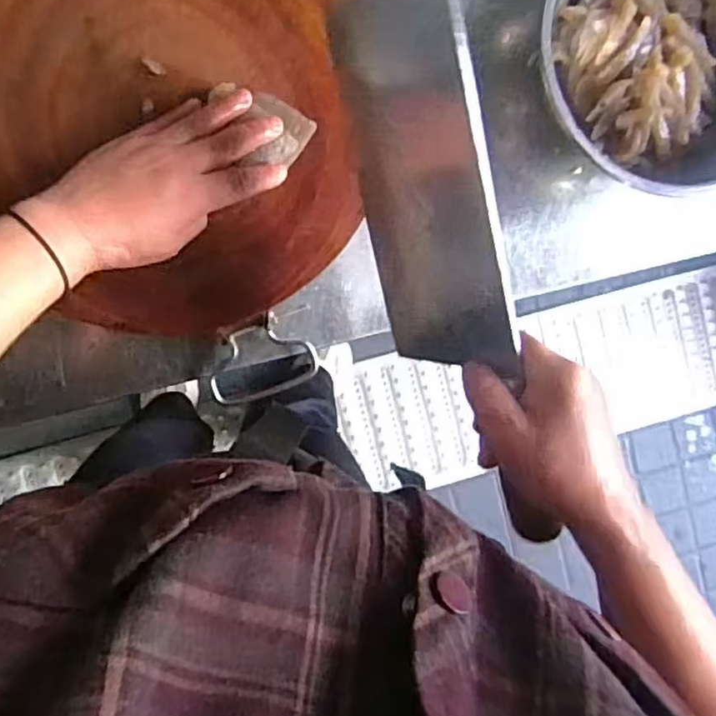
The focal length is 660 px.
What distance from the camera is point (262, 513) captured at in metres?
0.227

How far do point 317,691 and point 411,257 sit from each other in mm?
281

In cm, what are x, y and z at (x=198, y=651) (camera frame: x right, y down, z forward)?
(-4.4, 8.0, 18.5)

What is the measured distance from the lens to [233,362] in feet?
1.734

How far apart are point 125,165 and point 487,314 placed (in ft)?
0.792

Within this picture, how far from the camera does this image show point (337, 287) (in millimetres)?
545

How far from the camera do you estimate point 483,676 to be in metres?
0.223

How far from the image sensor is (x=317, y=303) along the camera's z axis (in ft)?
1.773

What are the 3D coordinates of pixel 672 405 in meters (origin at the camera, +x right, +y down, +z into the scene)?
(0.790, 0.116, 1.746)

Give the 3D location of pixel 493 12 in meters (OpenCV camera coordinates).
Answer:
(0.112, -0.288, 0.546)

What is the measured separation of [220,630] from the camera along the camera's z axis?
19.3 cm

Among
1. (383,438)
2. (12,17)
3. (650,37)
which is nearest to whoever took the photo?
(12,17)

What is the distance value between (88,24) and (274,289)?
22.7 centimetres

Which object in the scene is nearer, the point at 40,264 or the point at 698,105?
the point at 40,264

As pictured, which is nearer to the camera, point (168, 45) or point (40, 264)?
point (40, 264)

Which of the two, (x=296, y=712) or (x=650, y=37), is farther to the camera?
(x=650, y=37)

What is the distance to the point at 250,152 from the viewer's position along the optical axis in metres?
0.445

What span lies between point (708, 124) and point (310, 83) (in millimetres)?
323

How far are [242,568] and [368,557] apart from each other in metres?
0.048

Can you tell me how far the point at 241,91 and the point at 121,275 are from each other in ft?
0.507

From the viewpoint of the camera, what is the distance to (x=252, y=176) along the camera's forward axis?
44.7 cm

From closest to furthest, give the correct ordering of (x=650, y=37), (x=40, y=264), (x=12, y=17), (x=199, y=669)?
1. (x=199, y=669)
2. (x=40, y=264)
3. (x=12, y=17)
4. (x=650, y=37)

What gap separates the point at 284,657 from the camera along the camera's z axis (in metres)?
0.203
